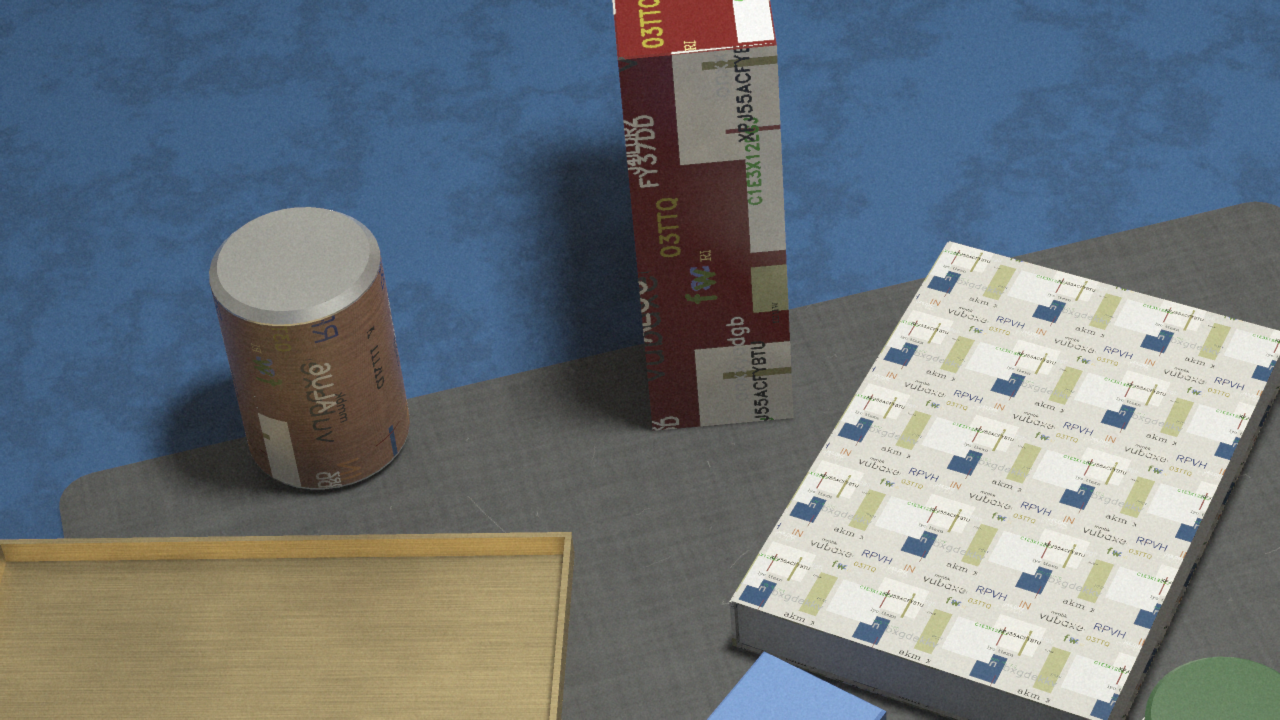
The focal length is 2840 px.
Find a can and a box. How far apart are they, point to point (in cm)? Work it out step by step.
Can: at (311, 346), depth ~ 120.7 cm
Box: at (707, 207), depth ~ 119.3 cm
Offset across the image ~ 17.8 cm
Depth offset = 120.7 - 119.3 = 1.4 cm
Total distance = sqrt(offset across the image**2 + depth offset**2) = sqrt(17.8**2 + 1.4**2) = 17.9 cm
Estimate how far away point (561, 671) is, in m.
1.175
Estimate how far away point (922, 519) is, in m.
1.196
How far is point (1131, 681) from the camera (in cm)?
114.8
